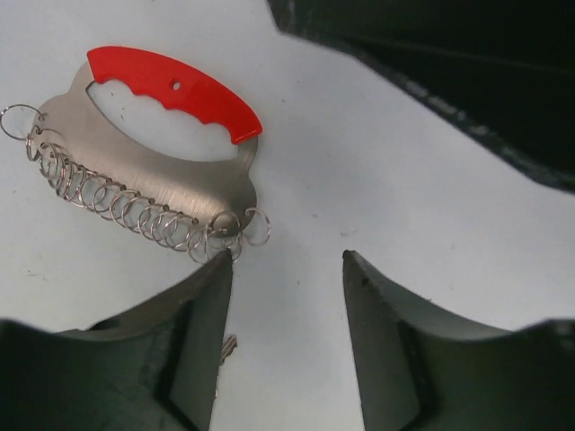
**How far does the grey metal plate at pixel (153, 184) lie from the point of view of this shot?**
I'd estimate 21.5 cm.

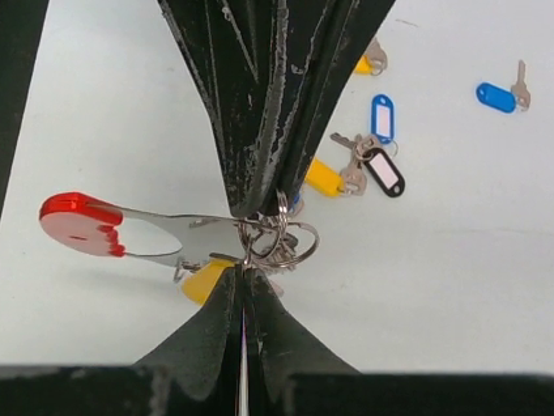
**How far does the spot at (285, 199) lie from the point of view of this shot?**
I'd estimate 14.4 cm.

